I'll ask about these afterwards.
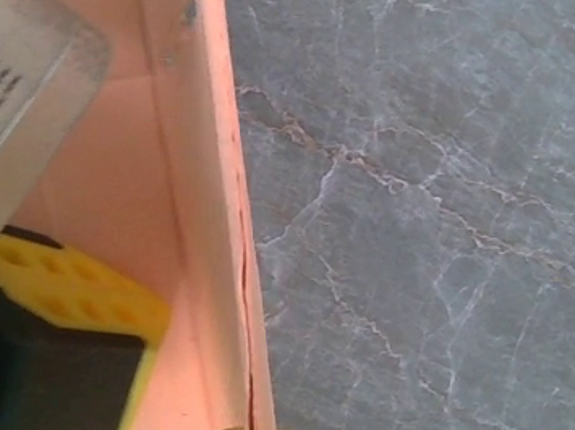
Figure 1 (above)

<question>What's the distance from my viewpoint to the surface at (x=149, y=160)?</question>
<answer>7.1 in</answer>
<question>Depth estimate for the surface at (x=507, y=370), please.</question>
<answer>9.2 in</answer>
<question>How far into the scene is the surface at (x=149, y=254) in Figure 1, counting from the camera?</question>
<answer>7.4 in</answer>
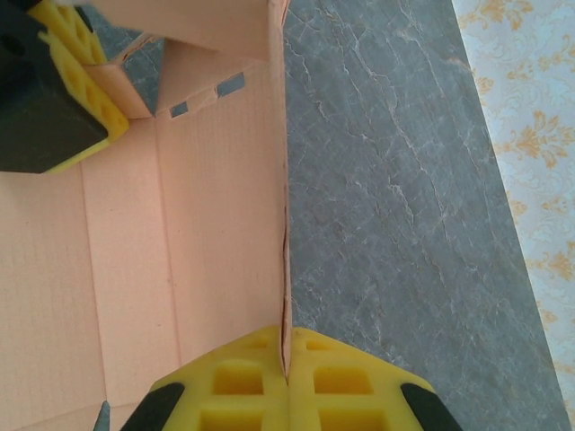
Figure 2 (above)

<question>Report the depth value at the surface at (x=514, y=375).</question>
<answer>14.5 in</answer>
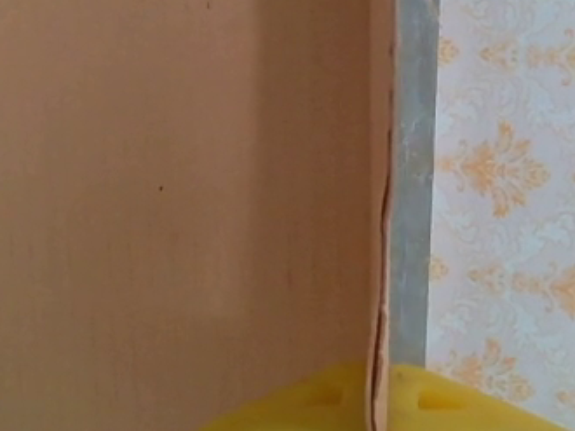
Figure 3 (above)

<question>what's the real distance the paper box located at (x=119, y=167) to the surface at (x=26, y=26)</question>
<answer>1.1 in</answer>
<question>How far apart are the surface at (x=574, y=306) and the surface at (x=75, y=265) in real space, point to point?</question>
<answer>14.2 in</answer>
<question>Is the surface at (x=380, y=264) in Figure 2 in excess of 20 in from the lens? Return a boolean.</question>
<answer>false</answer>
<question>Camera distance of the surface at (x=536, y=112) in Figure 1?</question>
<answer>9.2 in</answer>
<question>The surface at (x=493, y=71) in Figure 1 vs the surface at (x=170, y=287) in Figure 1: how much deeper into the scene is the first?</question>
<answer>1.7 in</answer>
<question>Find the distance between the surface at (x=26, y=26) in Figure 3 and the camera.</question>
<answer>4.7 in</answer>
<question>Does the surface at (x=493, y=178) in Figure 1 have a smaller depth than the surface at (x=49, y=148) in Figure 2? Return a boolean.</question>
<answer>false</answer>
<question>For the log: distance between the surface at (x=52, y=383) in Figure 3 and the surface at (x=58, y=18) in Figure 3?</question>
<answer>2.5 in</answer>
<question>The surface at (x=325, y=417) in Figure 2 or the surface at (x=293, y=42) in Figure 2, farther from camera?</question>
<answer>the surface at (x=293, y=42) in Figure 2</answer>
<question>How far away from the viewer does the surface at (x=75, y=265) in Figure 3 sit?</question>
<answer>4.9 in</answer>
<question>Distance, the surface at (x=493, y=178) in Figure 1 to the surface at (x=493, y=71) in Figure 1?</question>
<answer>1.5 in</answer>
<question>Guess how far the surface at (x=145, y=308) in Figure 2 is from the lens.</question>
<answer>7.2 in</answer>
